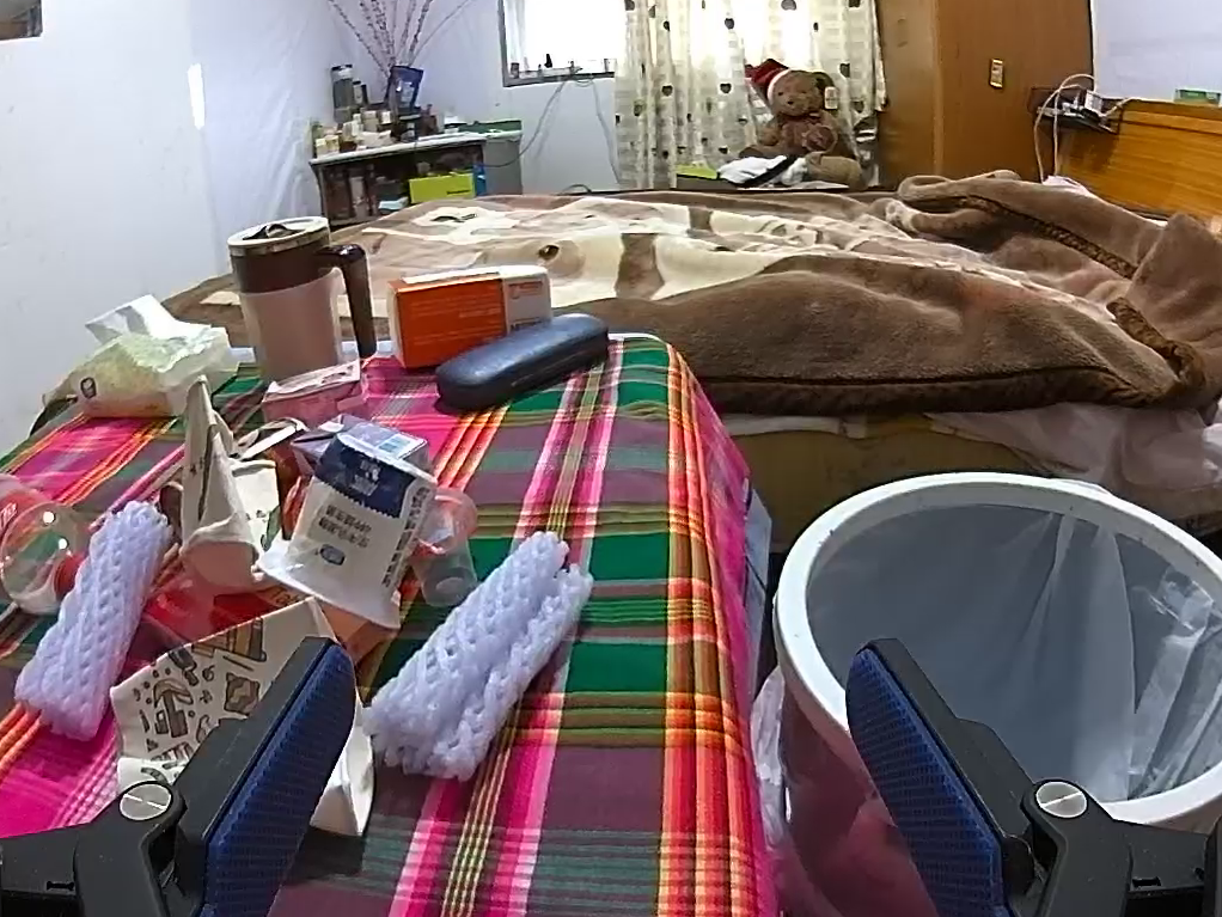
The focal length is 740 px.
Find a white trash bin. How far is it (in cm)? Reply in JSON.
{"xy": [1073, 624], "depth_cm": 34.2}
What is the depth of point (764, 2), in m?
2.375
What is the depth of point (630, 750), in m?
0.229
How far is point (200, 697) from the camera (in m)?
0.211
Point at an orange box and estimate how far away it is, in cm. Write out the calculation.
Location: (441, 311)
Opposite edges: (389, 325), (550, 302)
Apparent size = √((550 − 389)² + (325 − 302)²) = 163 px
Real size ≈ 13.1 cm
Depth = focal length × real size ÷ apparent size = 740 × 13.1 ÷ 163 = 59.5 cm
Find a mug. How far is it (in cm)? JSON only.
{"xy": [282, 262], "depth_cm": 51.8}
